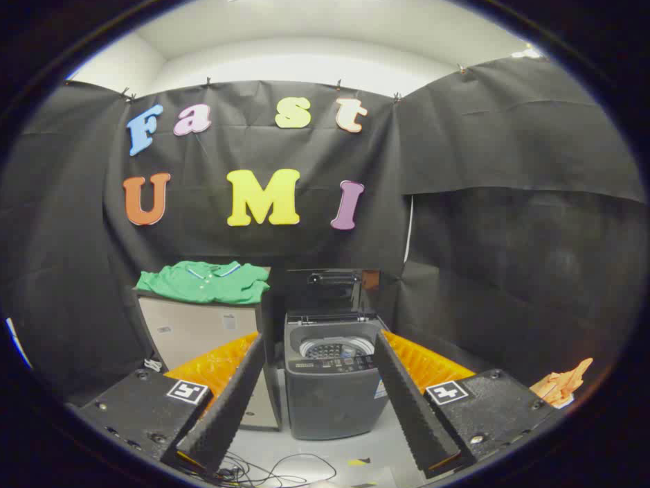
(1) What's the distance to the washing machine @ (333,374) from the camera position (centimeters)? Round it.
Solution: Approx. 52 centimeters
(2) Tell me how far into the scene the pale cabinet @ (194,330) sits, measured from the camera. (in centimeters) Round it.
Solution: Approx. 49 centimeters
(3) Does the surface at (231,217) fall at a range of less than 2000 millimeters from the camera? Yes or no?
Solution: Yes
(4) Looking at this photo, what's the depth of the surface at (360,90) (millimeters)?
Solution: Approx. 1032 millimeters
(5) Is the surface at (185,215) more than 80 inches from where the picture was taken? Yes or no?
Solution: No
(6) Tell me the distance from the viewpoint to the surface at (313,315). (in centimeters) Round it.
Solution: Approx. 83 centimeters
